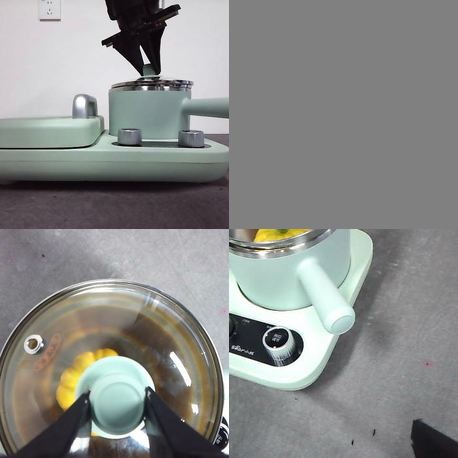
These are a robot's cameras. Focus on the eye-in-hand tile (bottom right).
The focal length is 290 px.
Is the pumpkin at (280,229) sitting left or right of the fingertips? Left
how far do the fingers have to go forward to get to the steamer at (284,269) 21.3 cm
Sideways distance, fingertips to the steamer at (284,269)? 2.6 cm left
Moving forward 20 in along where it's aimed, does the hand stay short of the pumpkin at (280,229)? Nope
